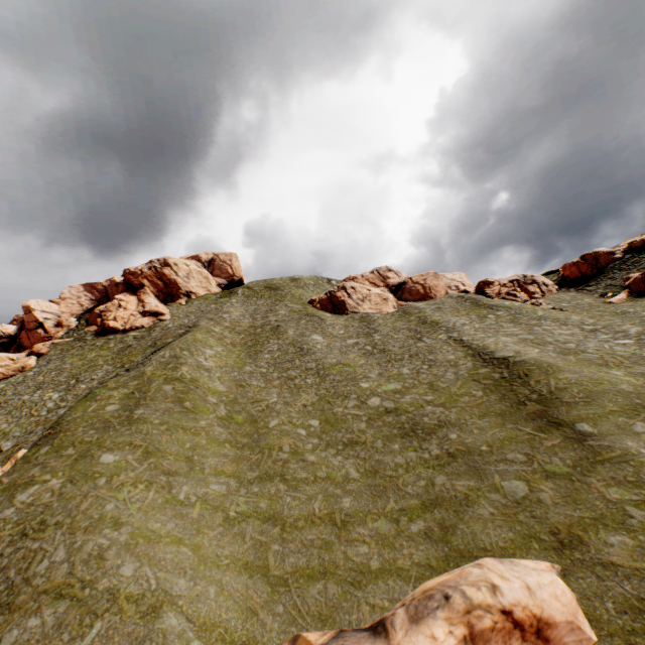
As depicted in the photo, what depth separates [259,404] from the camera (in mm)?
30531

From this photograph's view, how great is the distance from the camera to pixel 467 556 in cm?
1424

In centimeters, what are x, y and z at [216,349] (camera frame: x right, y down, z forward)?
(-1381, 347, 4188)

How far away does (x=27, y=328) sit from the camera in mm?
60031

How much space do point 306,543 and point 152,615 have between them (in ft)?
23.0

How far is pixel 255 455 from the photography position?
23547mm

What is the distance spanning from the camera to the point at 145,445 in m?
22.3

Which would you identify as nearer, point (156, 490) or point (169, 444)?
point (156, 490)

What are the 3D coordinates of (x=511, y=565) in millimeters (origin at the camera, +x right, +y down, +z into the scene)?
(7237, 9322, 12352)

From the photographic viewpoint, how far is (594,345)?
30594mm

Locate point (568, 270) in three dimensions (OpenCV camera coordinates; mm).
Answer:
(43838, -9234, 57375)

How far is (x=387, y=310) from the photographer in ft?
178

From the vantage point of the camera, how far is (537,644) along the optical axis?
33.1 feet

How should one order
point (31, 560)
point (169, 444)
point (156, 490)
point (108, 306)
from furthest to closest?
point (108, 306) > point (169, 444) > point (156, 490) > point (31, 560)

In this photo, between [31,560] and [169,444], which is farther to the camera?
[169,444]

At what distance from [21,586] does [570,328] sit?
155ft

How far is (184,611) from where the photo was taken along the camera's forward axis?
486 inches

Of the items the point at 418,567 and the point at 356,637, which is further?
the point at 418,567

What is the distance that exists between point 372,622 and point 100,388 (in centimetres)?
3042

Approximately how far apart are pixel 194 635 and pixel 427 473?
1378 centimetres

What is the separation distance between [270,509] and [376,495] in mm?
6193

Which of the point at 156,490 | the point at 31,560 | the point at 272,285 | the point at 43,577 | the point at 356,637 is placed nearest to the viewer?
the point at 356,637

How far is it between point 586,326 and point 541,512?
96.6 feet
